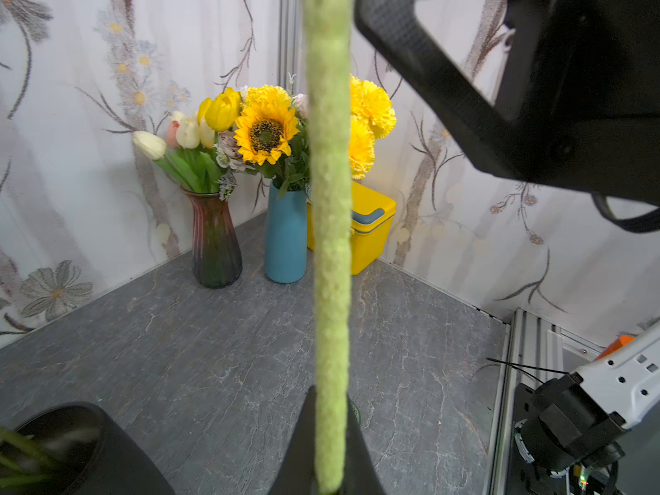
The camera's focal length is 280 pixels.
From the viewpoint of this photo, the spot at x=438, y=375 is 19.9 in away.
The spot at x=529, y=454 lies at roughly 15.5 in from the camera.
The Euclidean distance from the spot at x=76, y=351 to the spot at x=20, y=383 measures 2.6 in.
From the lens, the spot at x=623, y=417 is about 12.2 in away.
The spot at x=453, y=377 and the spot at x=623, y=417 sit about 8.9 in from each other.
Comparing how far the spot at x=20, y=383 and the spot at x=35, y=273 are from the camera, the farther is the spot at x=35, y=273.
